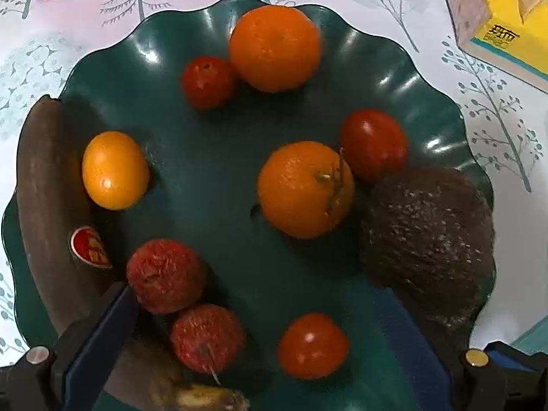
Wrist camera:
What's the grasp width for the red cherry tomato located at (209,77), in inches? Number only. 1.0
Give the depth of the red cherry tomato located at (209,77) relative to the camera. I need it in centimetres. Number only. 14.7
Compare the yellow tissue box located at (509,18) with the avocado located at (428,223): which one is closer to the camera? avocado
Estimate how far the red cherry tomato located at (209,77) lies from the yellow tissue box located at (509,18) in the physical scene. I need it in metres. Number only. 0.212
